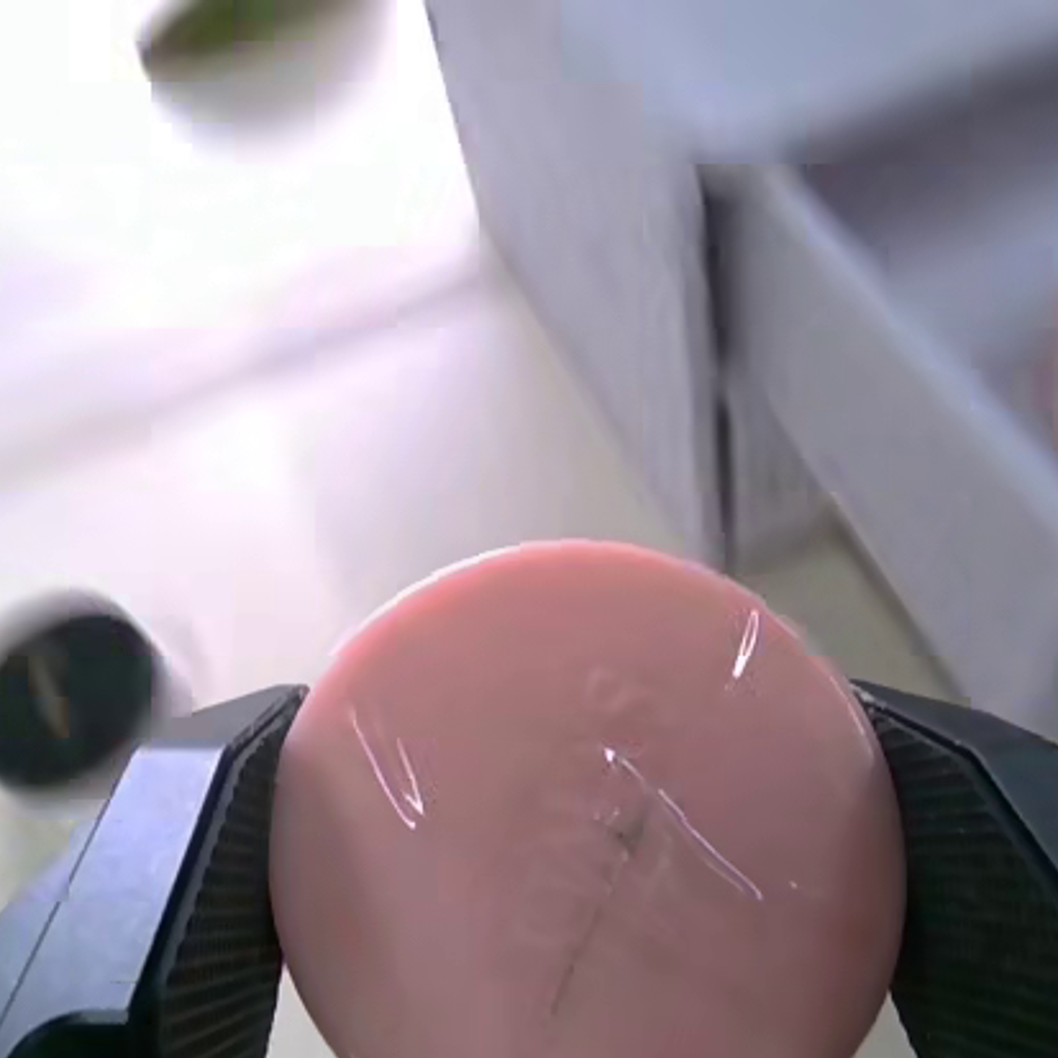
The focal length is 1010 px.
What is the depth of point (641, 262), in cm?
19.8
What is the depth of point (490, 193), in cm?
31.9
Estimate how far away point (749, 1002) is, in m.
0.077
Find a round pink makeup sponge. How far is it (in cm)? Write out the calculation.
Pixel: (590, 877)
Endpoints: (272, 864), (900, 864)
Apparent size = 900 - 272 = 628 px
True size ≈ 5.1 cm
Distance = focal length * true size / apparent size = 1010 * 5.1 / 628 = 8.2 cm
